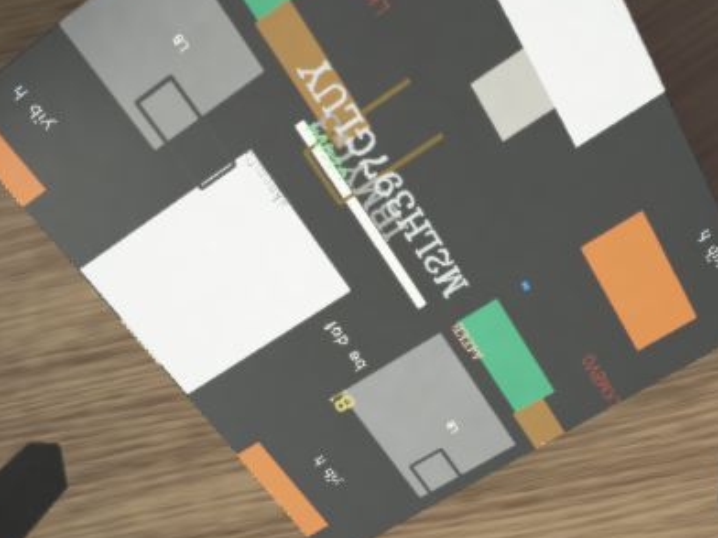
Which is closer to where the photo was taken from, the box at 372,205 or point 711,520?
That would be the box at 372,205.
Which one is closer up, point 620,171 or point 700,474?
Point 620,171 is closer.
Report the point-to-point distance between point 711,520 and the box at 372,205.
It's about 24 cm.
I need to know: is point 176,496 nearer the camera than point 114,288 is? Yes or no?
No
